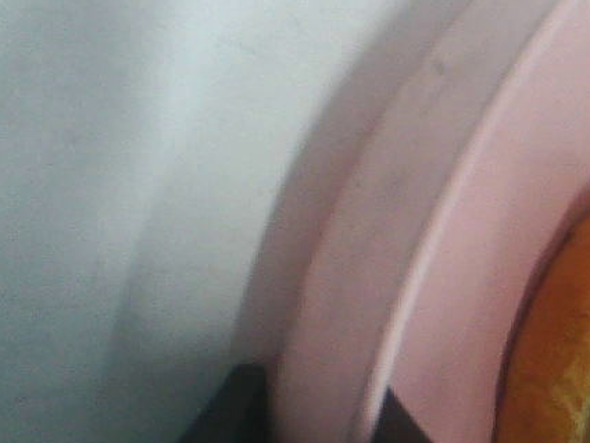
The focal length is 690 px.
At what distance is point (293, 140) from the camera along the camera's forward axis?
0.375ft

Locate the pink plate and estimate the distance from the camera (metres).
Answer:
[475,209], 0.143 metres

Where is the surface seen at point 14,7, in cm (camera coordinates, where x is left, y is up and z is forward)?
(3.3, 2.5, 8.5)

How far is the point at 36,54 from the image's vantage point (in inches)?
3.43

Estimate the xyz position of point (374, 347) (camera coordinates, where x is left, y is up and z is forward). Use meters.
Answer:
(-0.010, -0.016, 0.086)

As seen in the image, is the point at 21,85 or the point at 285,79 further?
the point at 285,79

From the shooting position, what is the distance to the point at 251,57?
0.343 ft

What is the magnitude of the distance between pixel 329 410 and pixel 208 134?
0.043 meters

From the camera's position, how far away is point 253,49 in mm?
105

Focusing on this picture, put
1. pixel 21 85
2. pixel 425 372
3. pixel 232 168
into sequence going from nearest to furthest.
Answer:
pixel 21 85 → pixel 232 168 → pixel 425 372

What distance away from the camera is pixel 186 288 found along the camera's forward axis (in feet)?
0.349

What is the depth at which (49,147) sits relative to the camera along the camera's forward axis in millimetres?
89

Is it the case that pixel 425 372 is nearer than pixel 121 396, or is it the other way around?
pixel 121 396

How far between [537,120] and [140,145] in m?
0.092

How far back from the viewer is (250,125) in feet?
0.351

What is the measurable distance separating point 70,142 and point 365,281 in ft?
0.139

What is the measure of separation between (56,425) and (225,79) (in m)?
0.054

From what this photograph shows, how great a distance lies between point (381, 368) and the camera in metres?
0.086
